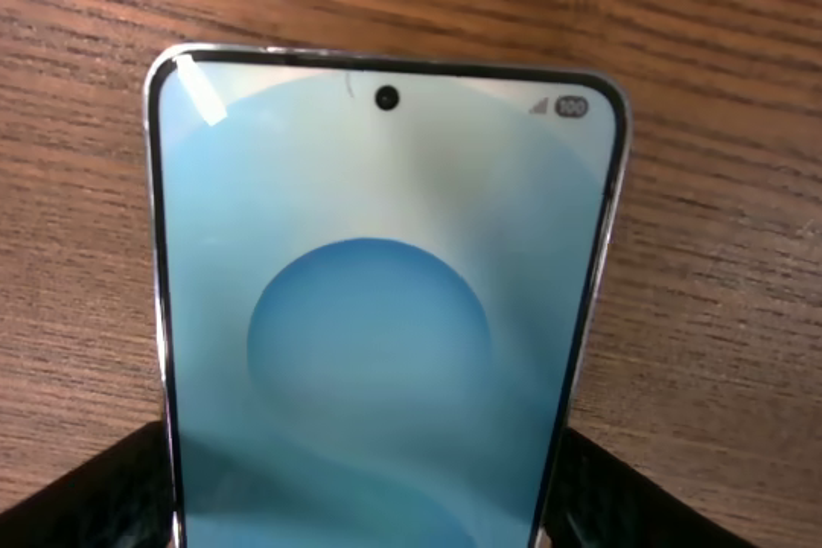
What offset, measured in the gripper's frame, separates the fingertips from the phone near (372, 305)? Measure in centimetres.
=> right by 0.2 cm, up by 3.3 cm and back by 0.1 cm
